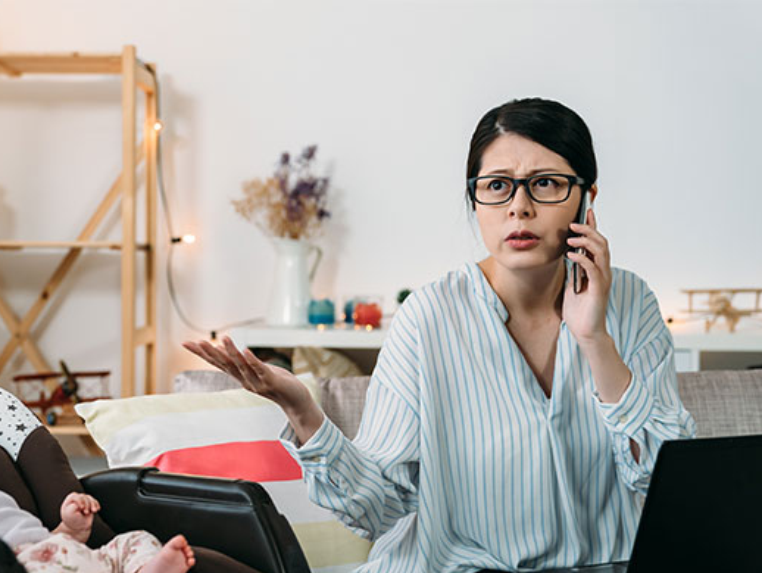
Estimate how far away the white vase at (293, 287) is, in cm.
308.0
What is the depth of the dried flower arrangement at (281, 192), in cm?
314.3
